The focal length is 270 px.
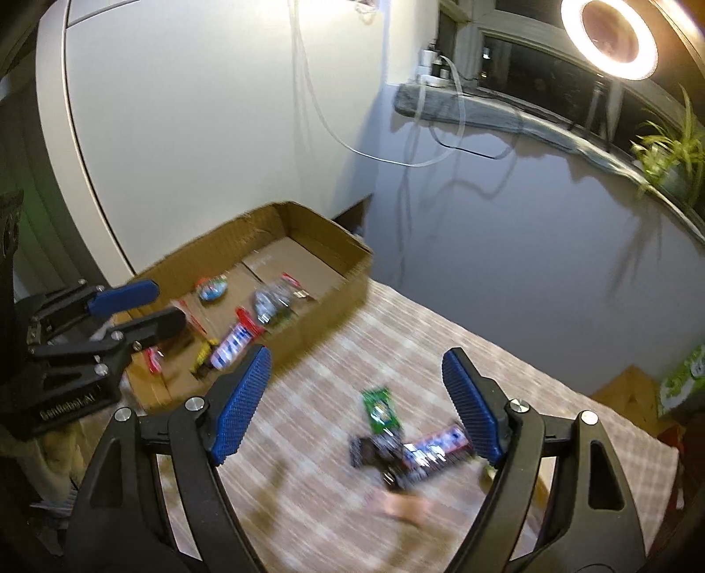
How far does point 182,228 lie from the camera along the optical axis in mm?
338

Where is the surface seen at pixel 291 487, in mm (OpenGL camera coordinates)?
(-51, -168, -165)

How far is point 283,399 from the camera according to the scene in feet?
0.728

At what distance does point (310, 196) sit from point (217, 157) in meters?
0.245

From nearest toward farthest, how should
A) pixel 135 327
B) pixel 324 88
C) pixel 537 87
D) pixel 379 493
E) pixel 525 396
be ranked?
pixel 135 327 → pixel 379 493 → pixel 525 396 → pixel 324 88 → pixel 537 87

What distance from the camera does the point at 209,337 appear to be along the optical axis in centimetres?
25.8

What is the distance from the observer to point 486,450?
6.1cm

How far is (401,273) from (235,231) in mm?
632

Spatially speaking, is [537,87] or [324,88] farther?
[537,87]

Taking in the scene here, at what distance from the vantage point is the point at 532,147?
1.394 ft

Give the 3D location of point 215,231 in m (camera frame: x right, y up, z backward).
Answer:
(-0.170, 0.057, -0.298)

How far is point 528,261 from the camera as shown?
0.572 m

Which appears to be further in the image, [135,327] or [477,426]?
[135,327]

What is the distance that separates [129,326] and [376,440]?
185mm

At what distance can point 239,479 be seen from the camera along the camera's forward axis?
0.536ft

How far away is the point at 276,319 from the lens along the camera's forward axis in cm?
25.8

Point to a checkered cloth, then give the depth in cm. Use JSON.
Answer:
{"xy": [352, 352], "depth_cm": 26.0}

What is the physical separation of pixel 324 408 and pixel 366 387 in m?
0.043
